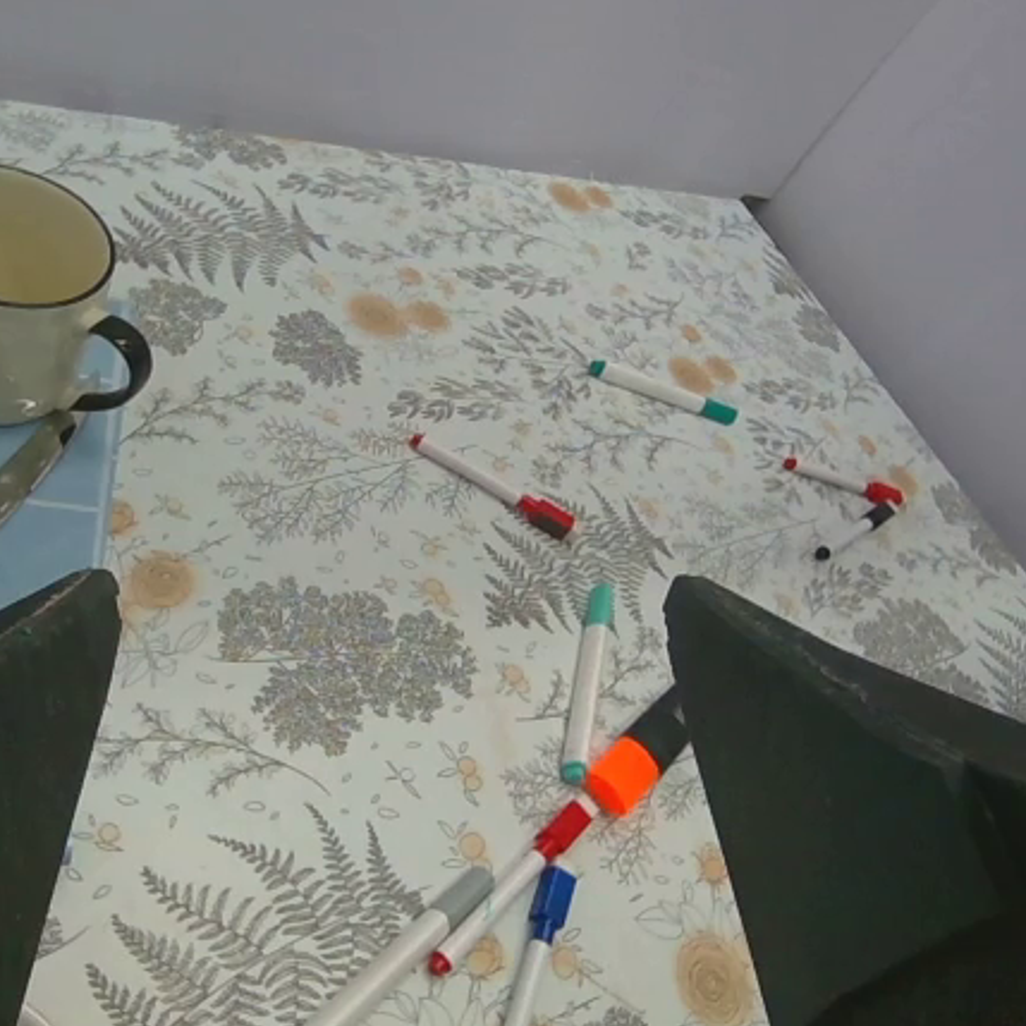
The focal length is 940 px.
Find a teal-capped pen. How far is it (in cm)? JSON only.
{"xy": [601, 599], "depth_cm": 52.6}
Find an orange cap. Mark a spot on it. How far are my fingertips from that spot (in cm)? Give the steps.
Where the fingertips would meet: at (391, 595), depth ≈ 14.9 cm
Orange cap: at (623, 773), depth ≈ 44.9 cm
Ahead = object depth − fingertip depth = 44.9 − 14.9 = 30.0 cm
Right of the fingertips ≈ 10.8 cm
Down from the fingertips ≈ 12.2 cm
Straight-line distance = √(ahead² + right² + down²) = √(30.0² + 10.8² + 12.2²) = 34.1 cm
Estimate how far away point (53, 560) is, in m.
0.412
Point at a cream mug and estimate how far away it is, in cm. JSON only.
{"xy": [5, 257], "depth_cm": 42.6}
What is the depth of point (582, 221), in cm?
79.2
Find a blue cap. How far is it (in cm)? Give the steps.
Location: (553, 890)
Edges: (540, 938), (561, 867)
Apparent size = √((561 − 540)² + (938 − 867)²) = 74 px
Actual size ≈ 3.0 cm
Depth = focal length × actual size ÷ apparent size = 940 × 3.0 ÷ 74 = 38.1 cm
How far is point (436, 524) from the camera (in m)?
0.519
